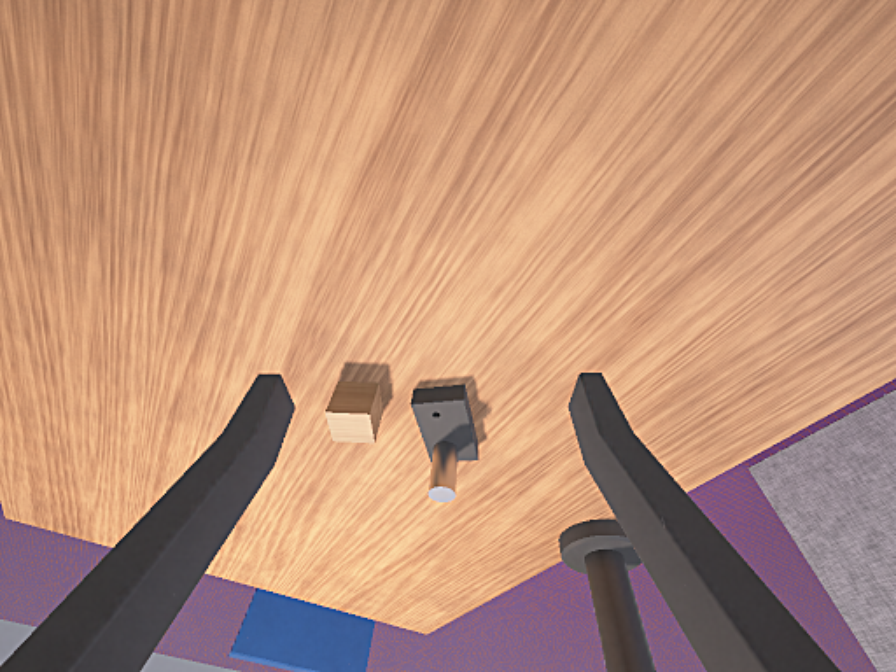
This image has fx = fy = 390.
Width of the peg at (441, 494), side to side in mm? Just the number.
21

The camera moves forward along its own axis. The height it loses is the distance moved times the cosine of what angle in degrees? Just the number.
37

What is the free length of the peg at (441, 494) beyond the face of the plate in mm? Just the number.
42

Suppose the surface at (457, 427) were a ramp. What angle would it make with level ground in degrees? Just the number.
0

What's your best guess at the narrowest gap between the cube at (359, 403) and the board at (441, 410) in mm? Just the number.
28

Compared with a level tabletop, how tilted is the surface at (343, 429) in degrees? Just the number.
0

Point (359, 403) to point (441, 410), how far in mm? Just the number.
64

